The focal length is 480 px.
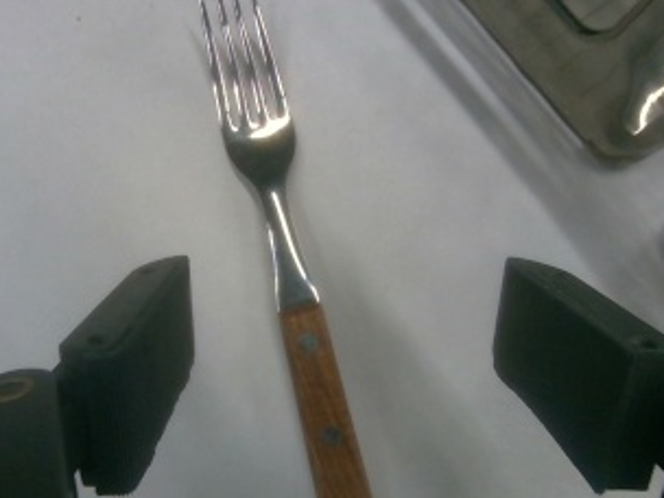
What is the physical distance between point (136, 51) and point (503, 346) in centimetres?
15.4

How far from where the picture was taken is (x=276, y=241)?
0.507 feet

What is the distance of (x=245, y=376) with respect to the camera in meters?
0.15

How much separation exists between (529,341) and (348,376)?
70 mm

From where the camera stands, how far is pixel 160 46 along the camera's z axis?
0.17m

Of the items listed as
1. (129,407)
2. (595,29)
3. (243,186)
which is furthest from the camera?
(243,186)

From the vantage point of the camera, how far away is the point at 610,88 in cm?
14.0

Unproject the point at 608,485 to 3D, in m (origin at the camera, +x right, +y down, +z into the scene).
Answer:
(0.041, 0.036, 0.073)

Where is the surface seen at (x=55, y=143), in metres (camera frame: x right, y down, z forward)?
(-0.096, -0.037, 0.159)

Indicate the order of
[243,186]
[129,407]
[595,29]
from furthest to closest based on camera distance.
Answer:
[243,186]
[595,29]
[129,407]

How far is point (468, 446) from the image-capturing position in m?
0.15

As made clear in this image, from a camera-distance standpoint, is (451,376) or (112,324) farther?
(451,376)

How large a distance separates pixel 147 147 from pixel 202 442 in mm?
99

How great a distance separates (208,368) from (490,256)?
0.319ft

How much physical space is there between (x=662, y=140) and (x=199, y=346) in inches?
5.93

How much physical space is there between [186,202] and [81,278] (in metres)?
0.04

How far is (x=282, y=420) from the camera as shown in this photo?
0.15m

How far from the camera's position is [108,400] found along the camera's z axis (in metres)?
0.06

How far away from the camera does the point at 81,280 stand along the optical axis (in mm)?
151

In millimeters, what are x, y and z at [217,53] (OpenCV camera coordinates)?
(-41, -70, 167)

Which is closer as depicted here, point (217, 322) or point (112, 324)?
point (112, 324)

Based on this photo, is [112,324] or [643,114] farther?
[643,114]

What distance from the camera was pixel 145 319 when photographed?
0.07 meters
